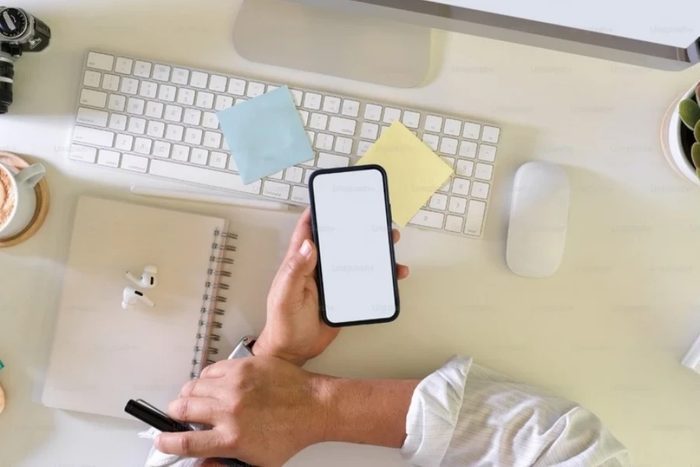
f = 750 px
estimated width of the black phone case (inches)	2.9
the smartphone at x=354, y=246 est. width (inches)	2.8
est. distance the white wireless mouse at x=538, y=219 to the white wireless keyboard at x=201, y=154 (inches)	13.2
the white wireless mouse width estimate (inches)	2.2
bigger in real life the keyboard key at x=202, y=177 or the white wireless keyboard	white wireless keyboard
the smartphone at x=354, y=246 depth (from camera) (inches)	28.0
